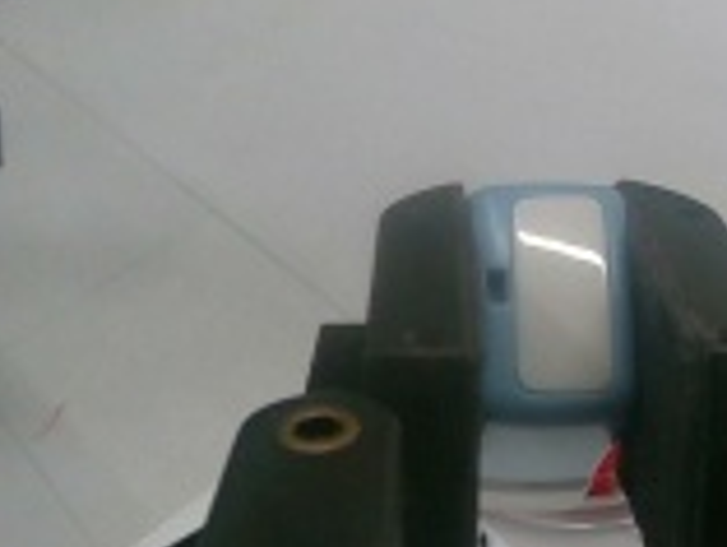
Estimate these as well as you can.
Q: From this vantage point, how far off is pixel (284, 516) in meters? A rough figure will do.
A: about 0.06 m
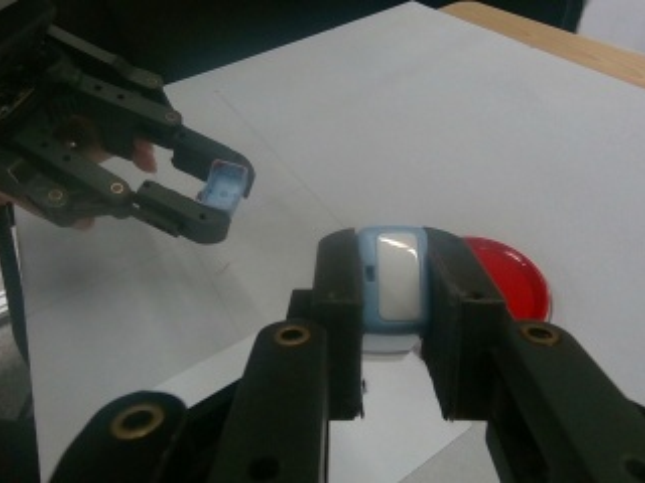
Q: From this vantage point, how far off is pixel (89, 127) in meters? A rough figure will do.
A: about 0.23 m
